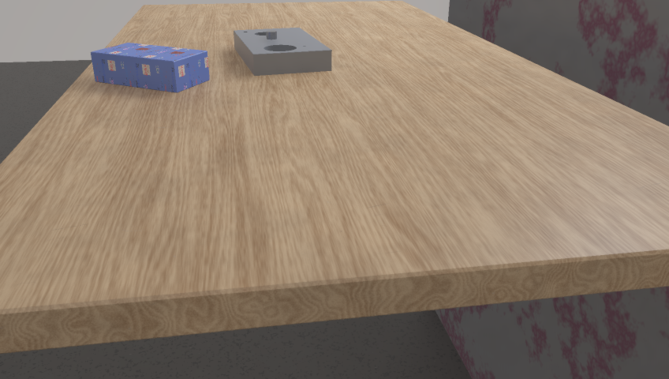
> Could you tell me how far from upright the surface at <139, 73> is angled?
0 degrees.
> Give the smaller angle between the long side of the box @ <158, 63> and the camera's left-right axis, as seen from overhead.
24 degrees.
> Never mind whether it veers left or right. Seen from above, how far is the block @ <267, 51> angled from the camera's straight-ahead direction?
17 degrees.
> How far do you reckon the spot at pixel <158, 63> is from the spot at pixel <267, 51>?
15.7cm.
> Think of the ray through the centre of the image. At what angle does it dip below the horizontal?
25 degrees.
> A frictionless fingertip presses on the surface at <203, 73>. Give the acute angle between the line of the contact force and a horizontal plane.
0 degrees.
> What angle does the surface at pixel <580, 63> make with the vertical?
0 degrees.
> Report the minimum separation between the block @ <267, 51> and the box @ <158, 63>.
6.1cm.
